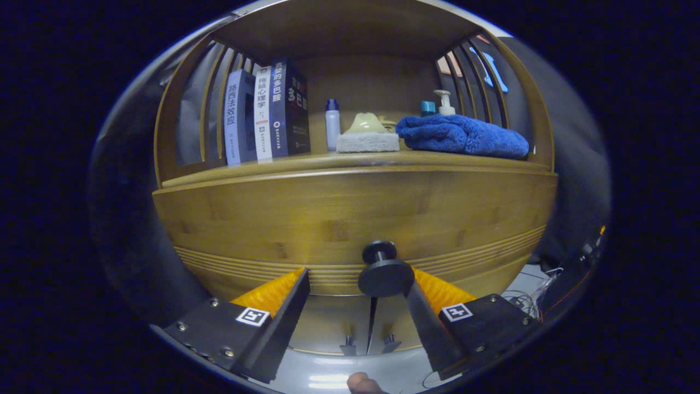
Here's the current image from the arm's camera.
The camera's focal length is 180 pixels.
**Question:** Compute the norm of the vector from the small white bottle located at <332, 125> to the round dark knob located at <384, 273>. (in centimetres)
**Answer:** 34.5 centimetres

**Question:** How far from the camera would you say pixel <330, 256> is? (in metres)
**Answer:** 0.139 metres

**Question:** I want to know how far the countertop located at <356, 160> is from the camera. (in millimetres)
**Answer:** 123 millimetres

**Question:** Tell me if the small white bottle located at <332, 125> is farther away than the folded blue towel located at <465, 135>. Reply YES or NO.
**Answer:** YES

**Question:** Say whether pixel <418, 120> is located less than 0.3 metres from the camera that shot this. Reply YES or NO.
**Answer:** YES

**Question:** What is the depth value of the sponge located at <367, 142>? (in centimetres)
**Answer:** 17.6 centimetres

